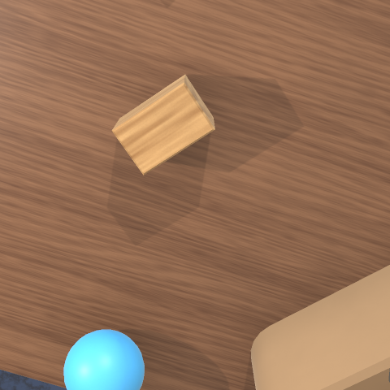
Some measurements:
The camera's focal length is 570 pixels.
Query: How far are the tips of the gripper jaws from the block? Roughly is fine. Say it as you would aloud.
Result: Two hundred thirty-eight millimetres.
